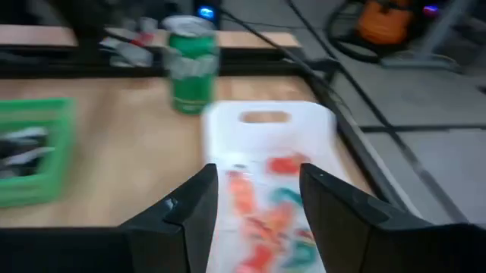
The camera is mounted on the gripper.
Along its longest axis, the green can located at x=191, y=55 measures 12.7 centimetres.
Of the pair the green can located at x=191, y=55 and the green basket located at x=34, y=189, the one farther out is the green can.
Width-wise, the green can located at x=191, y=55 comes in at 6.6 centimetres.
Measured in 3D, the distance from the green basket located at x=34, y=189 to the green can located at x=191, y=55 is 20.5 centimetres.
